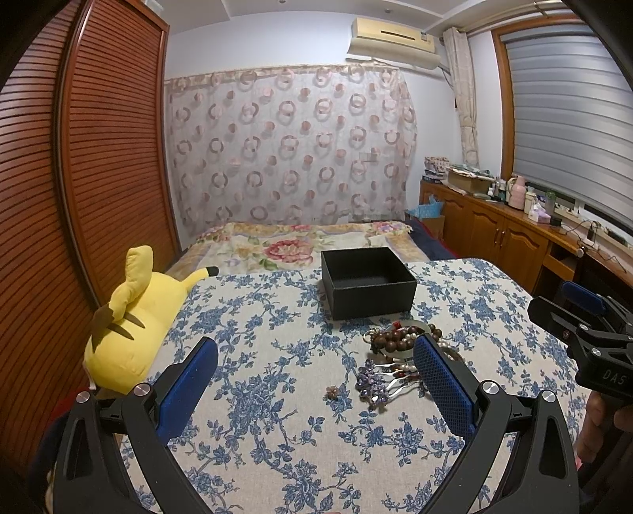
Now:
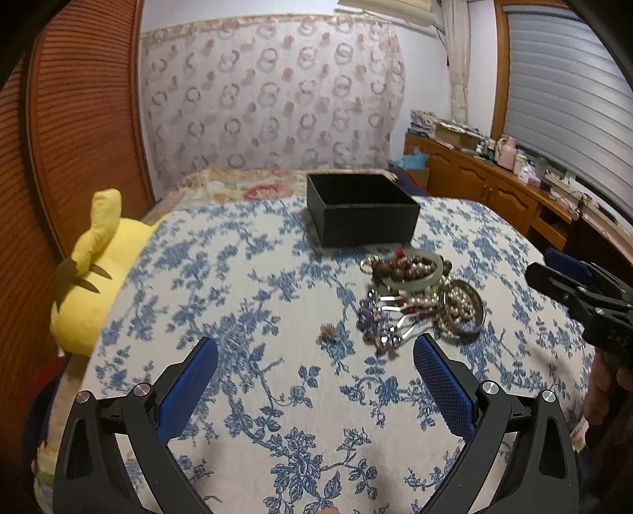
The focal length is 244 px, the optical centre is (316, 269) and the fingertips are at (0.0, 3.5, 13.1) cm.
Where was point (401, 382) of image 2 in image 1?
[387, 430]
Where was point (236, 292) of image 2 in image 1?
[262, 357]
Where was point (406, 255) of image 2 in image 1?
[402, 326]
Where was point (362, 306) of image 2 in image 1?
[360, 372]
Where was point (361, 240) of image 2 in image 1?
[366, 313]
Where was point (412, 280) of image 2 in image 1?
[403, 350]
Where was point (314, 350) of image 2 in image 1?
[321, 404]
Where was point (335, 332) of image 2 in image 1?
[338, 392]
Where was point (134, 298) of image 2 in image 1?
[175, 355]
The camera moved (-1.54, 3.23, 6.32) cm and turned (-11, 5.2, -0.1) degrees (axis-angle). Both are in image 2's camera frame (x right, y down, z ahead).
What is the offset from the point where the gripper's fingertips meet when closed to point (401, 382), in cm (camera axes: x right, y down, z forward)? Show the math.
In image 1: (387, 430)
Lens distortion: too large to triangulate
Depth ≈ 16.6 cm
Right of the camera ≈ 6.6 cm
Down from the camera ≈ 8.8 cm
From the fingertips = (right, down, depth) − fingertips = (6.6, 8.8, 16.6) − (0.0, 3.5, 13.1) = (6.6, 5.3, 3.5) cm
Between the fingers? no
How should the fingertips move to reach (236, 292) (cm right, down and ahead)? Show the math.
In image 1: (262, 357)
Lens distortion: too large to triangulate
Depth ≈ 23.7 cm
Right of the camera ≈ -8.1 cm
Down from the camera ≈ 2.3 cm
From the fingertips = (right, down, depth) − fingertips = (-8.1, 2.3, 23.7) − (0.0, 3.5, 13.1) = (-8.1, -1.2, 10.6) cm
Between the fingers? no
